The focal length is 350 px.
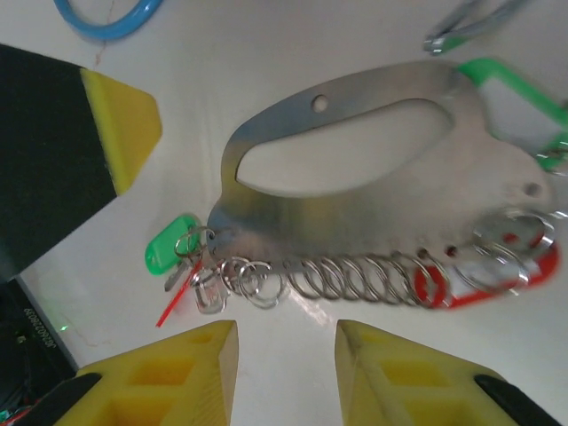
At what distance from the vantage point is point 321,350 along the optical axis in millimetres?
161

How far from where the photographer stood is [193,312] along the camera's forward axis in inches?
7.85

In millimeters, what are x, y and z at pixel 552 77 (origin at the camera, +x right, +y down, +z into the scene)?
(93, -47, 119)

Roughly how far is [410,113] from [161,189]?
0.480 feet

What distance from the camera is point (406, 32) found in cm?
14.1

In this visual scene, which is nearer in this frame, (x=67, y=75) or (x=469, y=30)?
(x=67, y=75)

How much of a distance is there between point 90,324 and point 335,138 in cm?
21.7

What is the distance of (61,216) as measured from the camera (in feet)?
0.301

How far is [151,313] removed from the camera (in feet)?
0.710

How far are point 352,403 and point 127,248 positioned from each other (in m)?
0.193

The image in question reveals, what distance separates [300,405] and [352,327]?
0.105 metres

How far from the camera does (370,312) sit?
5.91 inches

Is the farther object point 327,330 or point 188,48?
point 188,48

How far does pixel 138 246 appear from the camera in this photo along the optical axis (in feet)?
0.727

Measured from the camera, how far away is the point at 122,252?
22.9 centimetres

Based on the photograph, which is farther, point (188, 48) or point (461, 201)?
point (188, 48)

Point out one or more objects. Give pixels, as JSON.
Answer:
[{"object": "keyring", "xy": [373, 209]}]

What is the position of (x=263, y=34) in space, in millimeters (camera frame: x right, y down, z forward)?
(-10, -90, 175)
